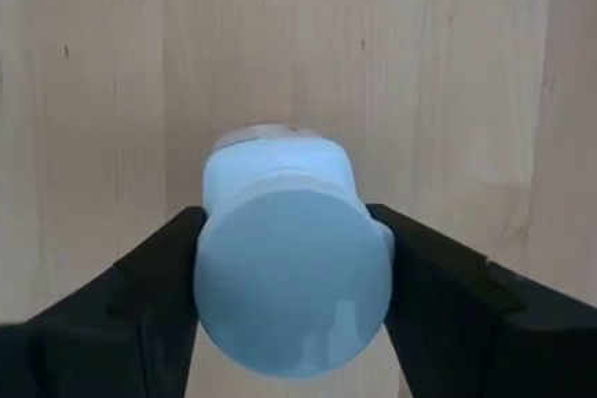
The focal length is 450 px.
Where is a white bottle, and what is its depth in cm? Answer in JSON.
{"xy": [292, 273], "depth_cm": 8.5}
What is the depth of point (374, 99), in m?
0.166
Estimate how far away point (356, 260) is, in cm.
8.5
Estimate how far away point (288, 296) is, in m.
0.085
